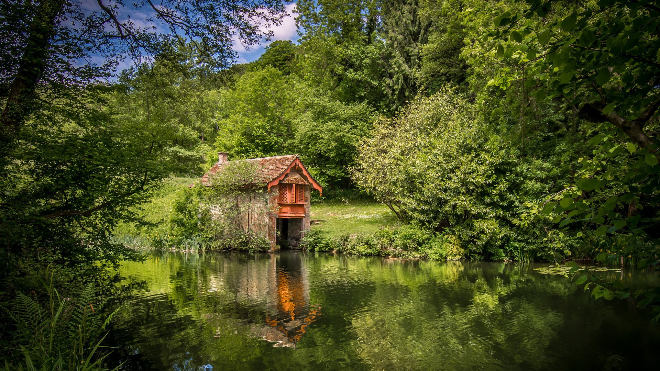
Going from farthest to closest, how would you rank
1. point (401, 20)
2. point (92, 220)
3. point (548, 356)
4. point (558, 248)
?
point (401, 20)
point (558, 248)
point (92, 220)
point (548, 356)

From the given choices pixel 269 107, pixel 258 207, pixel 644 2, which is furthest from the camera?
pixel 269 107

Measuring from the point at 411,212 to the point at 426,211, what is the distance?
774mm

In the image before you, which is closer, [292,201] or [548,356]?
[548,356]

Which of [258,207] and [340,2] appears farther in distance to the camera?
[340,2]

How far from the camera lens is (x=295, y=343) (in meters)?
7.10

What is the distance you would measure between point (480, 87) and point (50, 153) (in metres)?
18.1

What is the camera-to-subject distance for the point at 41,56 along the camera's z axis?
6.89 m

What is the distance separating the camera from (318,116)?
3381 centimetres

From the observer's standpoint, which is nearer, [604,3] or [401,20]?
[604,3]

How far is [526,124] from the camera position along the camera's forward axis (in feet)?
53.9

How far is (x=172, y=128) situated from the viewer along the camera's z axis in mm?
8664

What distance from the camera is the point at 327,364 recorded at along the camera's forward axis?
6.14 m

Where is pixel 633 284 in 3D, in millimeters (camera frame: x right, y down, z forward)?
(9178, 3011, 11234)

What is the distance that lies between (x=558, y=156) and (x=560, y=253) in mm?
4248

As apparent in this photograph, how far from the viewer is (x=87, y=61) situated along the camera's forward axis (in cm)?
784

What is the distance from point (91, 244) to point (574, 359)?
975cm

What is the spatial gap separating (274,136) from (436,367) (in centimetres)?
3257

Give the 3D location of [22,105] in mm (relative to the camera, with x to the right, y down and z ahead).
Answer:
(-5498, -1434, 6633)

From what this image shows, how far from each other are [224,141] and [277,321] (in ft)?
98.6

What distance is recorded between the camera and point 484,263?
1695cm

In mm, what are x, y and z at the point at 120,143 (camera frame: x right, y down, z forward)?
(-4524, -911, 8031)

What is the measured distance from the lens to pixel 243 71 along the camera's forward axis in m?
10.9
